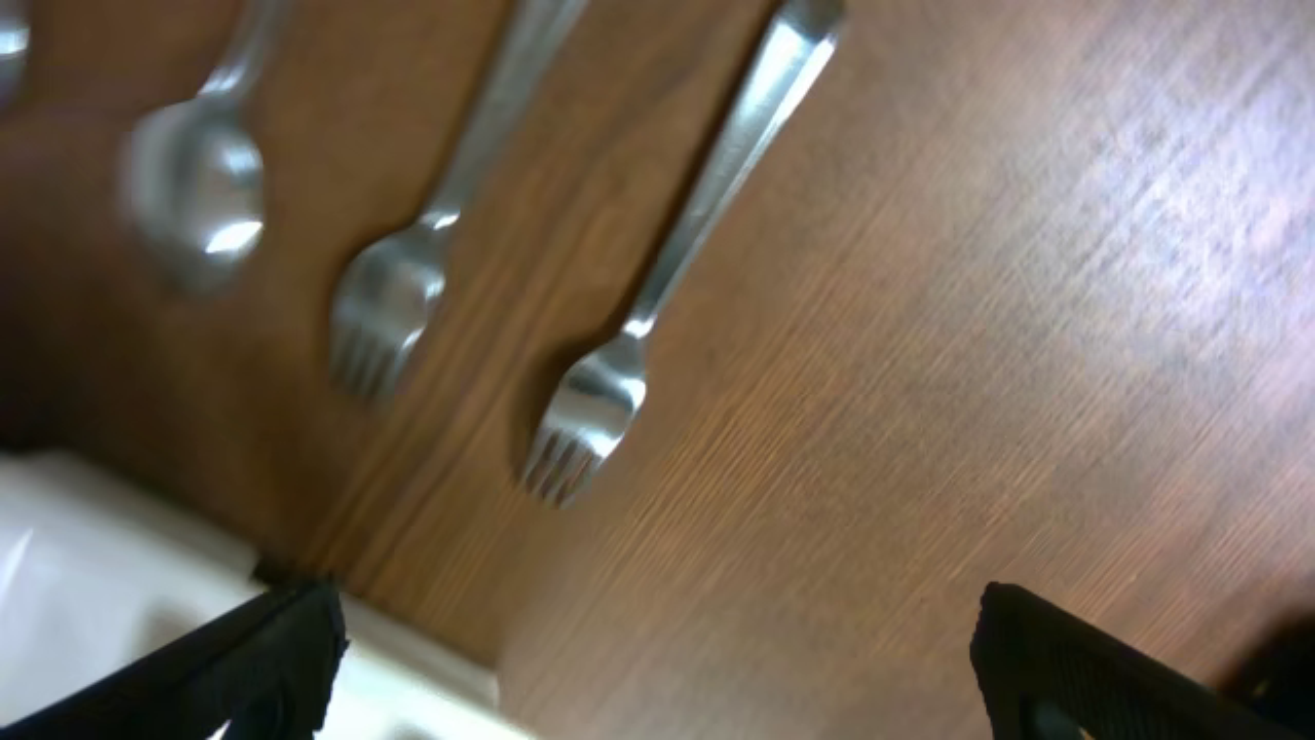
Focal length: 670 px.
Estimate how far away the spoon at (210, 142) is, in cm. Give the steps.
Real size ≈ 4.0 cm
Opposite edges: (131, 134), (258, 148)
Apparent size = √((258 - 131)² + (148 - 134)²) = 128 px
Distance = focal length · real size / apparent size = 670 · 4.0 / 128 = 20.9 cm
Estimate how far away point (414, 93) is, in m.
0.205
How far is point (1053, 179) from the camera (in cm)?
21.1
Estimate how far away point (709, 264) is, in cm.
21.9
